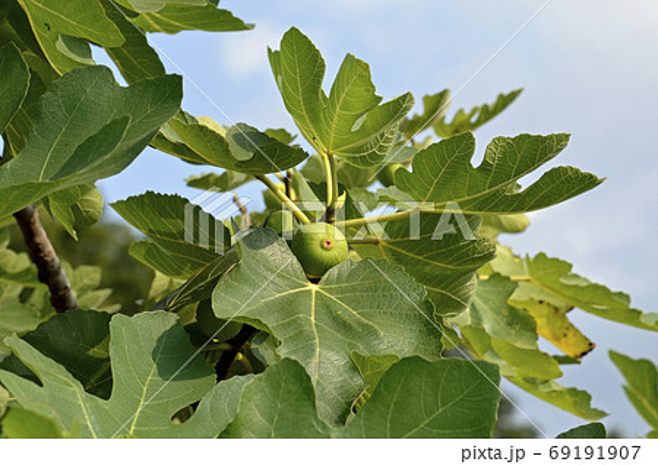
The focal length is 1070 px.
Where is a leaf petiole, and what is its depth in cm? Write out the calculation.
Pixel: (282, 198)
Edge pixels: (255, 174), (309, 222)
Size in the image = √((309 − 255)² + (222 − 174)²) = 72 px
True size ≈ 5.3 cm
Depth = focal length × true size ÷ size in the image = 1070 × 5.3 ÷ 72 = 78.8 cm
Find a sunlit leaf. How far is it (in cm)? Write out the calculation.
Pixel: (326, 315)
Edge pixels: (224, 277), (437, 356)
Size in the image = √((437 − 224)² + (356 − 277)²) = 227 px
True size ≈ 14.5 cm
Depth = focal length × true size ÷ size in the image = 1070 × 14.5 ÷ 227 = 68.3 cm
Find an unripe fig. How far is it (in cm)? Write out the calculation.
Pixel: (319, 247)
Edge pixels: (290, 247), (347, 247)
Size in the image = 347 − 290 = 57 px
True size ≈ 3.9 cm
Depth = focal length × true size ÷ size in the image = 1070 × 3.9 ÷ 57 = 73.2 cm
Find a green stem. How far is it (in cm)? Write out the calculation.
Pixel: (377, 218)
Edge pixels: (337, 225), (423, 209)
Size in the image = √((423 − 337)² + (225 − 209)²) = 87 px
True size ≈ 6.4 cm
Depth = focal length × true size ÷ size in the image = 1070 × 6.4 ÷ 87 = 78.7 cm
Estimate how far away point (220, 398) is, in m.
0.621
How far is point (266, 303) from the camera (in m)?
0.681
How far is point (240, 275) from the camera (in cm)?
67.9
